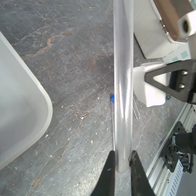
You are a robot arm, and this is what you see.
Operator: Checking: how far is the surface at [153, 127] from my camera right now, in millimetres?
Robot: 349 millimetres
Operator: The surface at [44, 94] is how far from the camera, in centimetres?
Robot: 18.4 centimetres
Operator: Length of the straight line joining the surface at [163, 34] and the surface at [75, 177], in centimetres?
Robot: 46.5 centimetres
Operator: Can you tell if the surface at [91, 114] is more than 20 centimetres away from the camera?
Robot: yes
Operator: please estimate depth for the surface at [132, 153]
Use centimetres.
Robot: 8.5 centimetres
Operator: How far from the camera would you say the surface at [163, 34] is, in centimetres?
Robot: 34.7 centimetres
